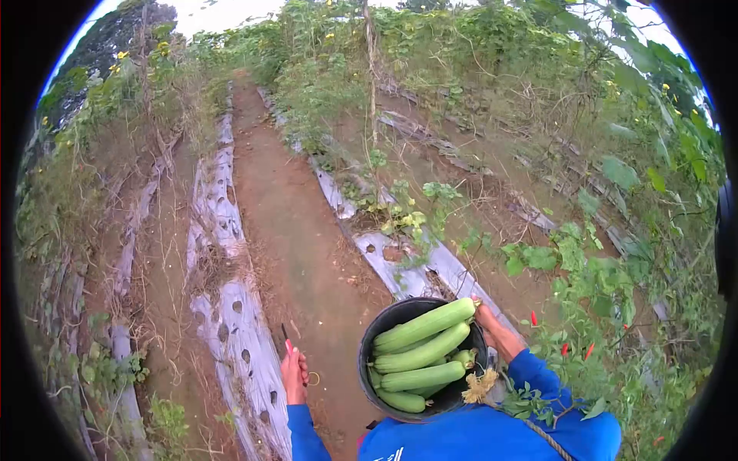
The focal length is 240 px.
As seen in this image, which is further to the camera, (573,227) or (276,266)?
(276,266)

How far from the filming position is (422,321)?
53.4 centimetres

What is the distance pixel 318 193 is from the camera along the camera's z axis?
2195mm

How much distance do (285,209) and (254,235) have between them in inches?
16.40

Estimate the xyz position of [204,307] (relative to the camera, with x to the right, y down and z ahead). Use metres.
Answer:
(-1.164, 0.458, 1.261)

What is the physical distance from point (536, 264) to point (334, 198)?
1.74 metres

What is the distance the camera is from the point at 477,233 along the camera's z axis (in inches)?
42.37

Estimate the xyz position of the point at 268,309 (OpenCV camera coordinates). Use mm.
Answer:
(-729, 476, 1466)

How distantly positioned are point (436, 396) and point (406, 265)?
1059 mm

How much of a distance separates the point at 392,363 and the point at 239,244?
1691 millimetres

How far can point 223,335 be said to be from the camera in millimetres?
1174

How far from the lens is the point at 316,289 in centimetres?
163.6

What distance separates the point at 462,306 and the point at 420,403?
271 millimetres

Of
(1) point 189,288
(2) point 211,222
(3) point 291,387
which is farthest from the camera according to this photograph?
(2) point 211,222

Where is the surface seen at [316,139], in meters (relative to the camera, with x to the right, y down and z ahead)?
(-0.605, -1.061, 2.266)

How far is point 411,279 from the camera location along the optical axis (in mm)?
1496

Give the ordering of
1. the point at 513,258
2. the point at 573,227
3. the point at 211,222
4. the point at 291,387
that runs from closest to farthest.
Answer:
the point at 291,387, the point at 573,227, the point at 513,258, the point at 211,222

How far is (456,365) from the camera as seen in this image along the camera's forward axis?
18.10 inches

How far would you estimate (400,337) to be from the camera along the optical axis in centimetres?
54.0

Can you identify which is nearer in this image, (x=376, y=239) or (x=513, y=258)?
(x=513, y=258)

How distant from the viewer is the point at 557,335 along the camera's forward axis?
0.740 ft

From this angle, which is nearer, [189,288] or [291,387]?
[291,387]

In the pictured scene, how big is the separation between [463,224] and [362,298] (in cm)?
83.4
